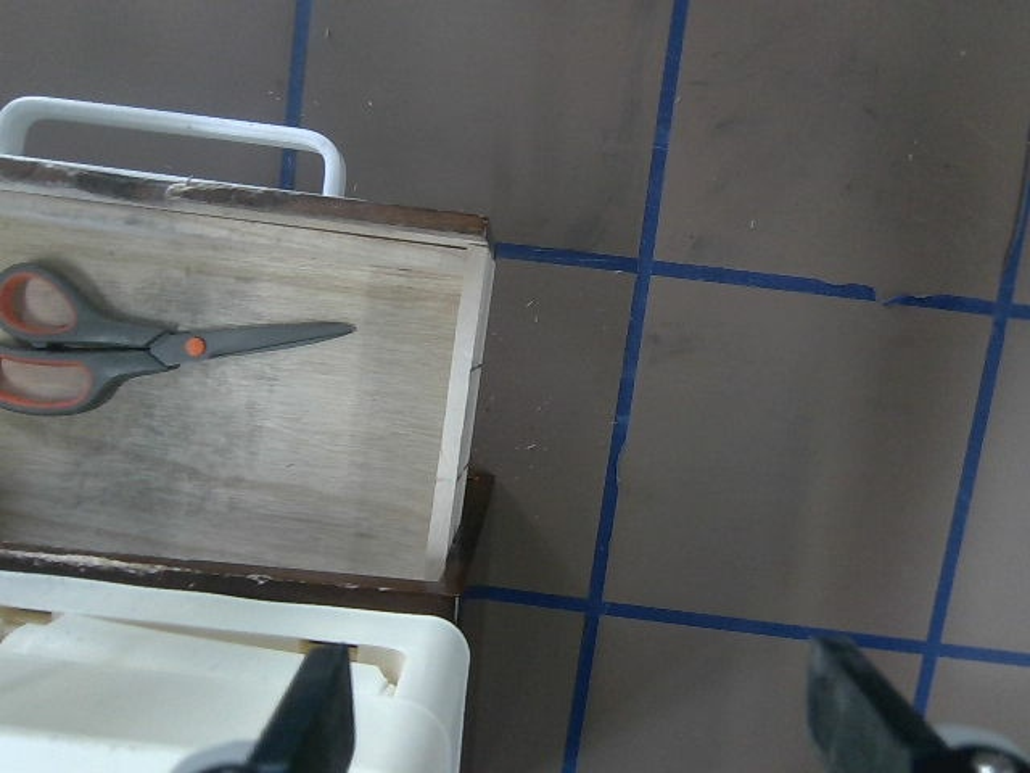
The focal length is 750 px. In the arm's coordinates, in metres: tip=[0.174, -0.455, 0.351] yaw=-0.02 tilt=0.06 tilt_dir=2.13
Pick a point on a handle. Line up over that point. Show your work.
Handle: at (41, 382)
Where the gripper would land: (558, 444)
Offset right in the image ≈ -0.272 m
Offset up in the image ≈ 0.056 m
Image right, in the arm's axes = (cos(yaw), sin(yaw)) = (cos(-0.02), sin(-0.02)) = (1.000, -0.020)
Image up, in the arm's axes = (-sin(yaw), cos(yaw)) = (0.020, 1.000)
Move = offset right · image right + offset up · image up = -0.272 · (1.000, -0.020) + 0.056 · (0.020, 1.000) = (-0.271, 0.061) m
New position = tip + move = (0.174, -0.455) + (-0.271, 0.061) = (-0.097, -0.394) m
Distance to move = √((-0.271)² + 0.061²) = 0.278 m
Lined up before the move (within 0.02 m)? 0.278 ≥ 0.02, so no
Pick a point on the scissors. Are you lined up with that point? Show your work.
Scissors: at (84, 353)
Where the gripper would land: (558, 444)
Offset right in the image ≈ -0.240 m
Offset up in the image ≈ 0.070 m
Image right, in the arm's axes = (cos(yaw), sin(yaw)) = (cos(-0.02), sin(-0.02)) = (1.000, -0.020)
Image up, in the arm's axes = (-sin(yaw), cos(yaw)) = (0.020, 1.000)
Move = offset right · image right + offset up · image up = -0.240 · (1.000, -0.020) + 0.070 · (0.020, 1.000) = (-0.239, 0.075) m
New position = tip + move = (0.174, -0.455) + (-0.239, 0.075) = (-0.065, -0.380) m
Distance to move = √((-0.239)² + 0.075²) = 0.250 m
Lined up (within 0.02 m)? 0.250 ≥ 0.02, so no
